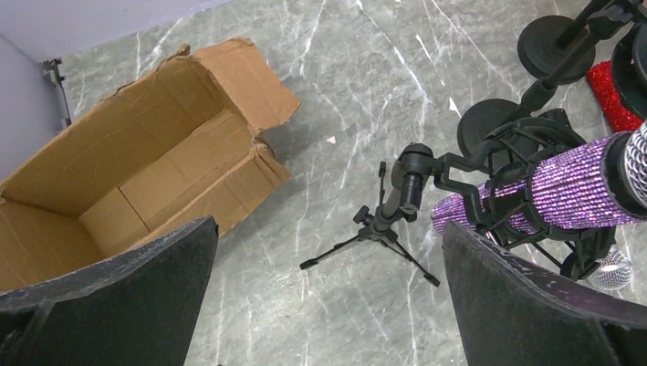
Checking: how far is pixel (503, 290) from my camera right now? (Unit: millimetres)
Roughly 91mm
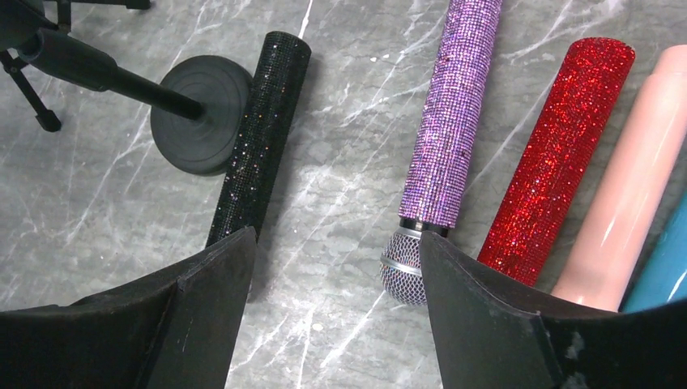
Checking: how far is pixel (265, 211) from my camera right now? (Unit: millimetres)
Roughly 289mm
